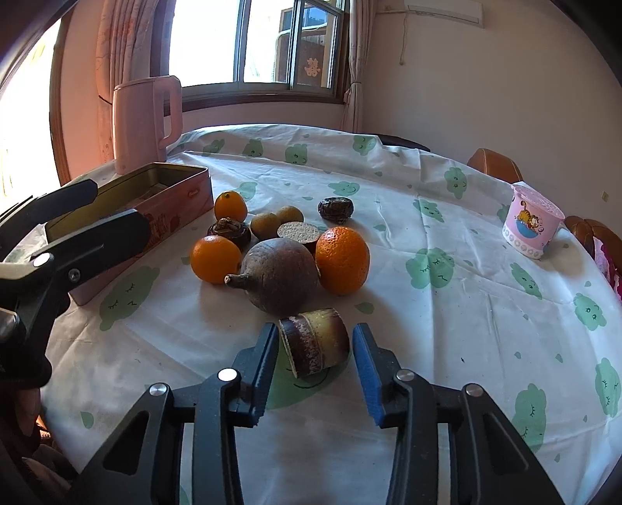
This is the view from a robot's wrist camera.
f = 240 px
1. Camera distance of the spot at pixel (120,324)?
Around 12.7cm
2. Camera distance of the spot at pixel (357,114)?
Around 195.5cm
3. Camera distance of the spot at pixel (449,144)?
Around 181.2cm
4. Camera distance of the spot at pixel (473,222)?
Around 29.9cm
5. Camera distance of the spot at pixel (437,270)?
Around 19.7cm
6. Camera distance of the spot at pixel (500,187)?
Around 32.5cm
7. What is the depth value of the spot at pixel (243,298)?
Around 16.1cm
8. I'm wondering how far the spot at pixel (120,324) is from the spot at pixel (243,298).
Around 9.9cm
